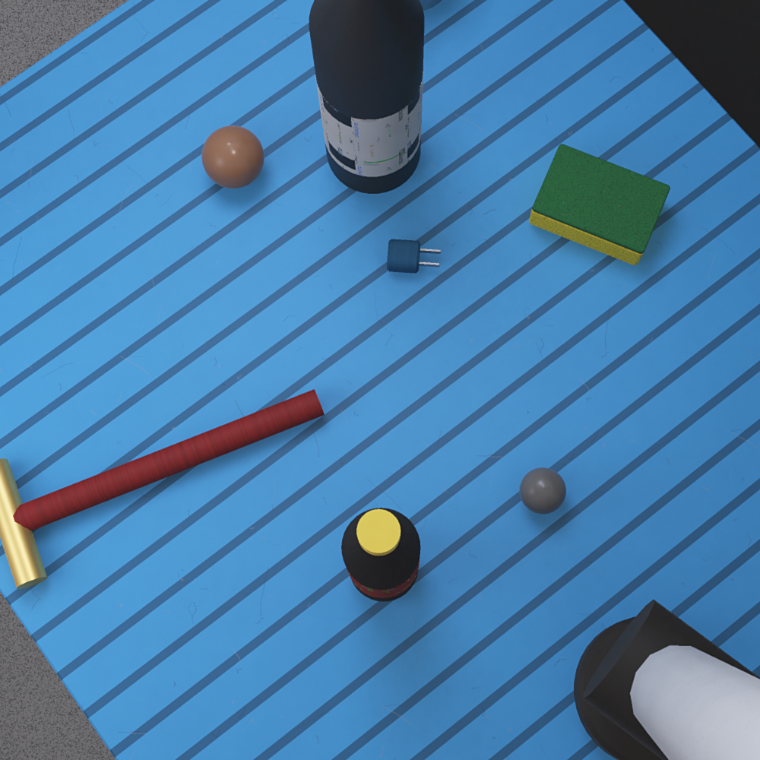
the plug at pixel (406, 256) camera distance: 1149 millimetres
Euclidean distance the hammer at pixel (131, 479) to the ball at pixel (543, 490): 351 millimetres
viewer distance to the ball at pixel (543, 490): 1080 millimetres
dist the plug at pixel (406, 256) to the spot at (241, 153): 173 millimetres
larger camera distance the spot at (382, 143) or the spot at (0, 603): The spot at (0, 603)
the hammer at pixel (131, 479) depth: 1104 millimetres
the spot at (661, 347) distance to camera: 1150 millimetres
